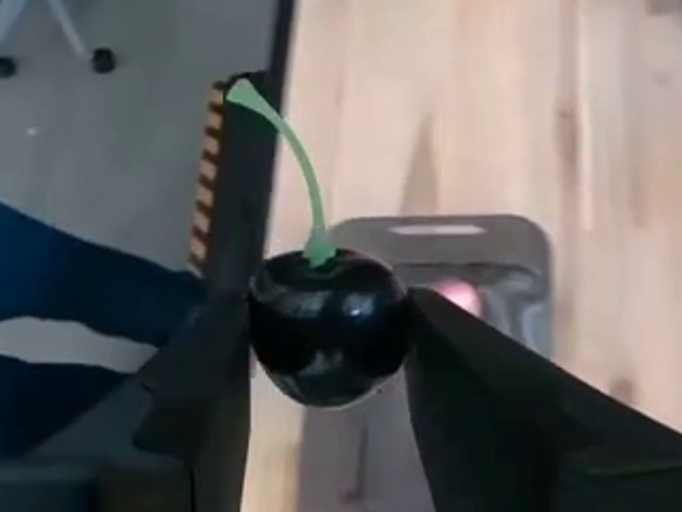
What's the offset between my fingertips and the dark cherry seen at (330, 309), per axis of my own frame in mm? No need to be exact. Count right and down and forward as positive.
(-2, -7, -10)
